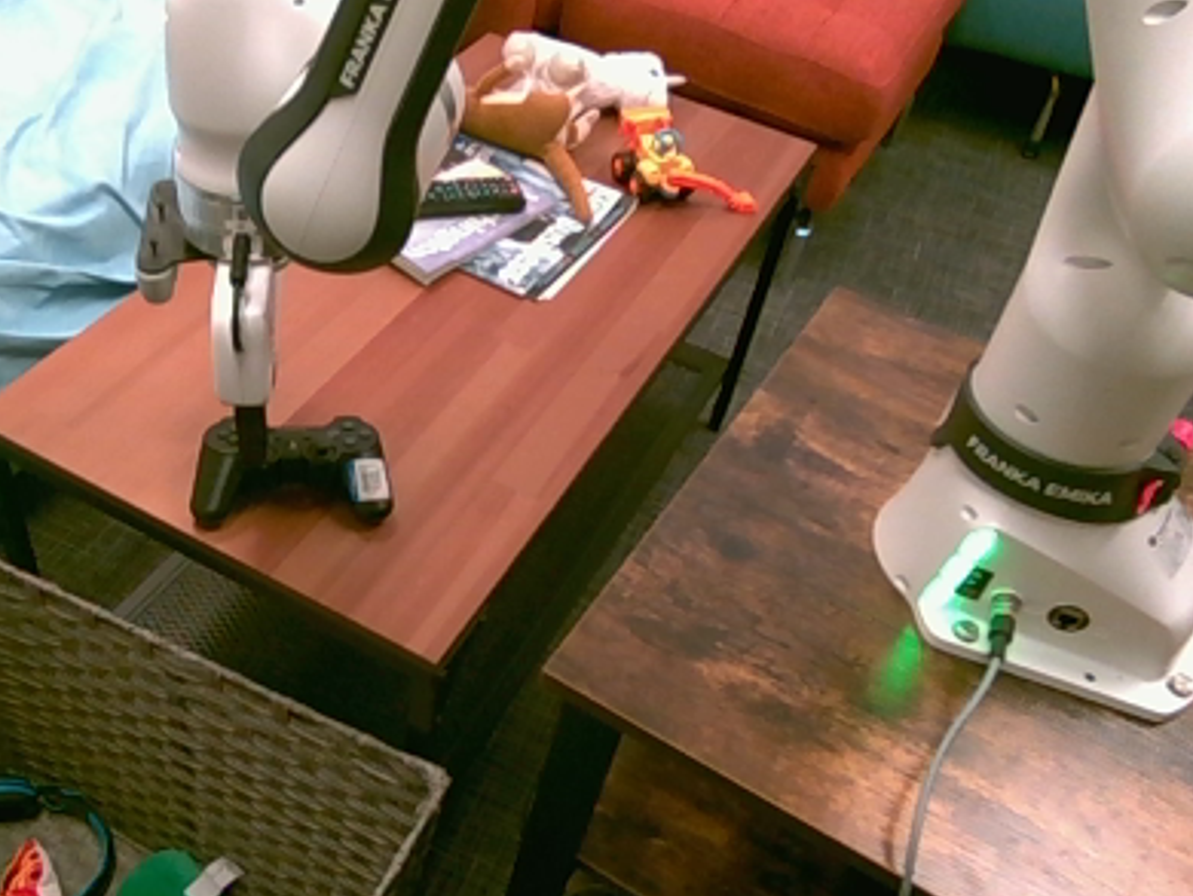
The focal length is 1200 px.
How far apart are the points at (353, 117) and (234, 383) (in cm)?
22.1
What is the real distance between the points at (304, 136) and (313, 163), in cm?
1.4
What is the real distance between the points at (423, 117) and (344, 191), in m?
0.055
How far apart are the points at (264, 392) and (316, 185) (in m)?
0.187
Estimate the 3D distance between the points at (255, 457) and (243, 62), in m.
0.298
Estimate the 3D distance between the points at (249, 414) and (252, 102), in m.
0.226
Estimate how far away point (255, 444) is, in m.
0.874
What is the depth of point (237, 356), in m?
0.757
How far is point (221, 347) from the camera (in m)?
0.753
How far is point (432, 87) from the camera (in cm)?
59.3
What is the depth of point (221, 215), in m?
0.749
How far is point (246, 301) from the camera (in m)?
0.747
